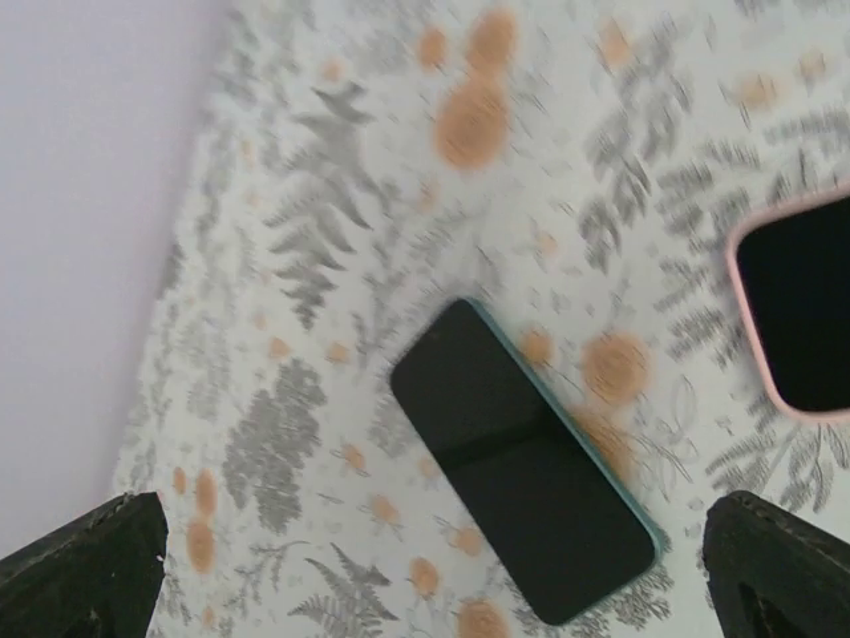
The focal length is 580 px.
Length of the phone located at x=566, y=528?
Options: 8.9 cm | 5.5 cm | 14.4 cm | 3.4 cm
14.4 cm
please estimate depth for the phone located at x=566, y=528
Options: 24.6 cm | 111.9 cm | 238.7 cm | 52.5 cm
24.6 cm
